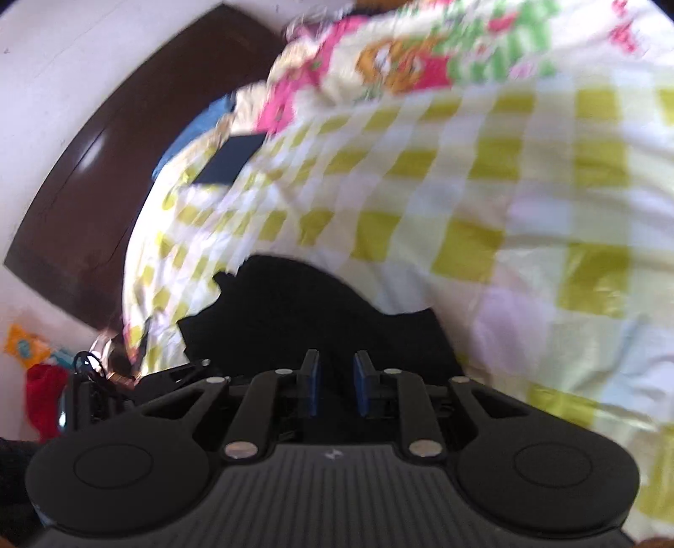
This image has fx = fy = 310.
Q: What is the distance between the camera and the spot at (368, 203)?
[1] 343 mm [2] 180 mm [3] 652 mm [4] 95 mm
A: 1
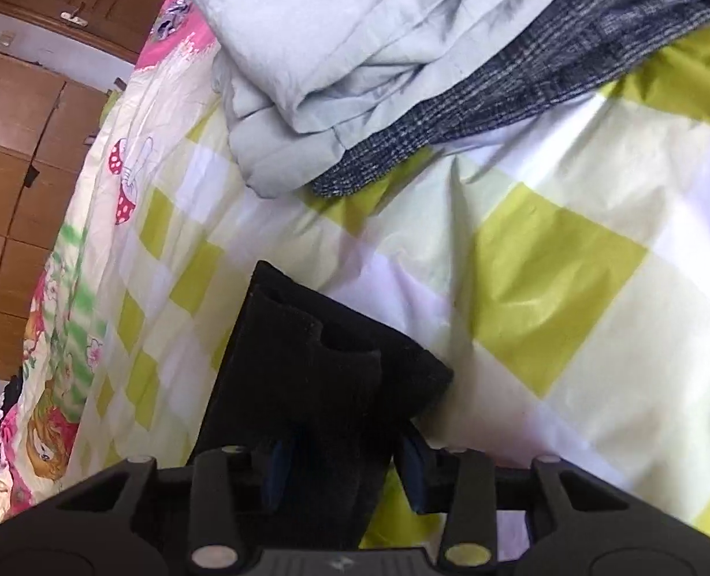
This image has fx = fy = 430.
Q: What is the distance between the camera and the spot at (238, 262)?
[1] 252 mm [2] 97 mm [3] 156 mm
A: 1
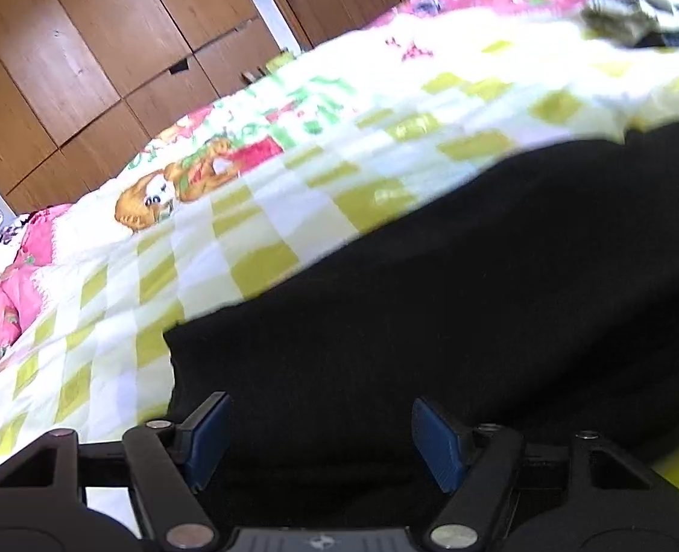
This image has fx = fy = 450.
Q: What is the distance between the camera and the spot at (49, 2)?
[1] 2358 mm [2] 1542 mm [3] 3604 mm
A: 2
